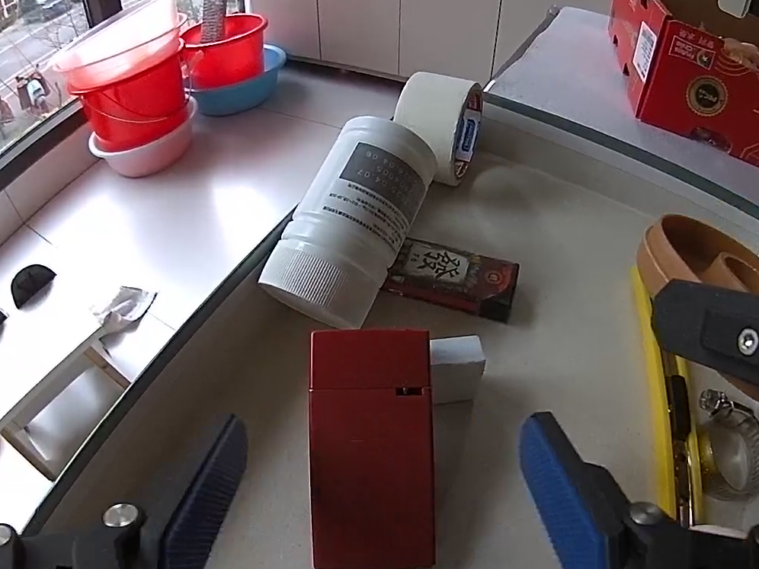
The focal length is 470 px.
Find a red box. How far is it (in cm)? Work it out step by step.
Location: (370, 379)
Endpoints: (309, 452), (432, 448)
Apparent size = sqrt((432 - 309)^2 + (452 - 448)^2) = 123 px
Actual size: about 3.3 cm
Distance = focal length * actual size / apparent size = 470 * 3.3 / 123 = 12.6 cm
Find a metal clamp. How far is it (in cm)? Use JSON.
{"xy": [726, 413], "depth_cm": 13.9}
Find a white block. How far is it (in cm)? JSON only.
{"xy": [459, 362], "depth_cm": 13.7}
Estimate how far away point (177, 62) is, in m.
1.00
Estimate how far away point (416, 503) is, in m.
0.12
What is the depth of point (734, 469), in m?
0.13
